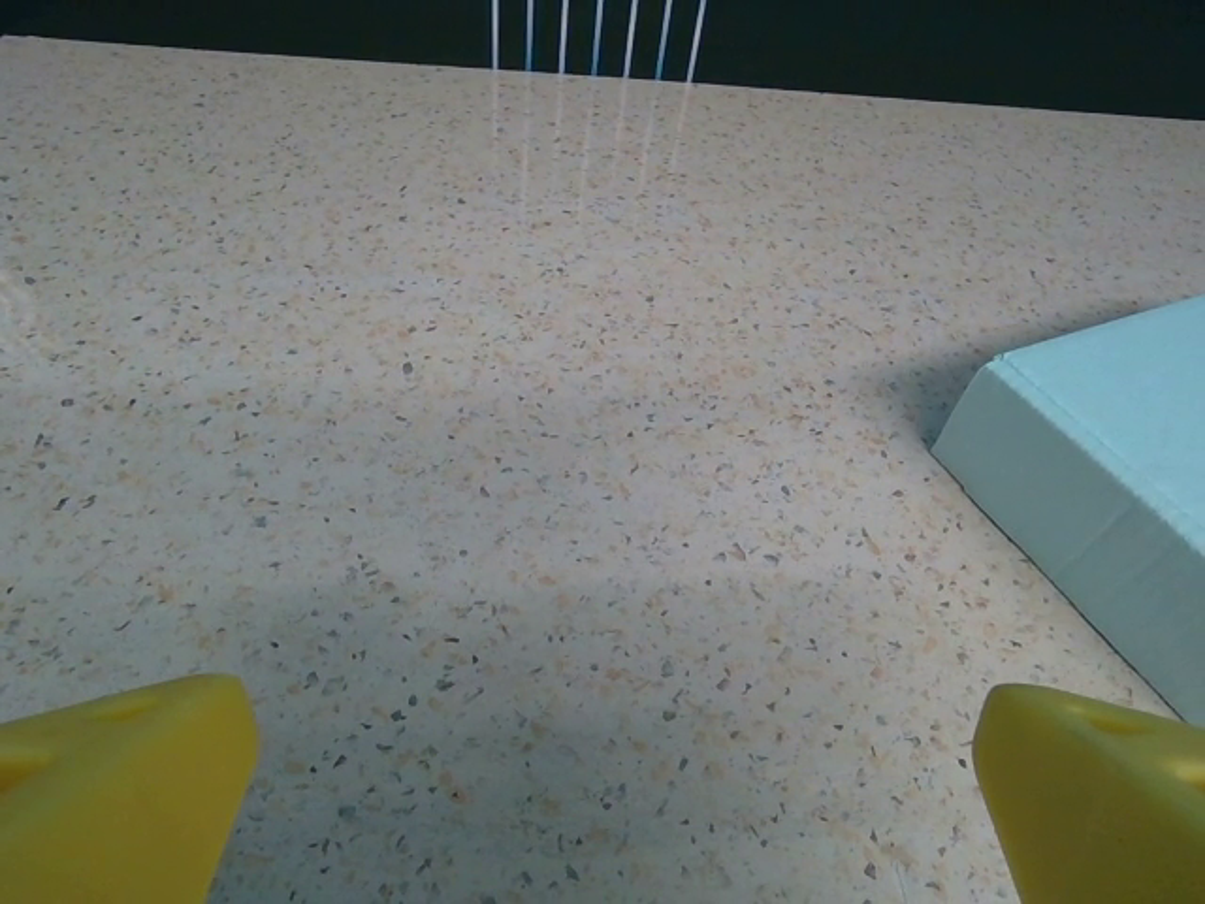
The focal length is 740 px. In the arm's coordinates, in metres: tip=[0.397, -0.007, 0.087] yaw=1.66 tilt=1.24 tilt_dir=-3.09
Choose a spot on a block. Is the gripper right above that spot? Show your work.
Block: pixel (1074, 437)
Spot straight below the gripper: (568, 876)
Offset right in the picture ≈ 0.127 m
Offset up in the picture ≈ 0.098 m
Picture right, in the arm's axes = (cos(yaw), sin(yaw)) = (cos(1.66), sin(1.66)) = (-0.089, 0.996)
Picture up, in the arm's axes = (-sin(yaw), cos(yaw)) = (-0.996, -0.089)
Move = offset right × picture right + offset up × picture up = 0.127 × (-0.089, 0.996) + 0.098 × (-0.996, -0.089) = (-0.109, 0.118) m
Goal = tip + move = (0.397, -0.007) + (-0.109, 0.118) = (0.288, 0.111) m
Distance to move = √((-0.109)² + 0.118²) = 0.161 m
Lined up (within 0.02 m)? 0.161 ≥ 0.02, so no
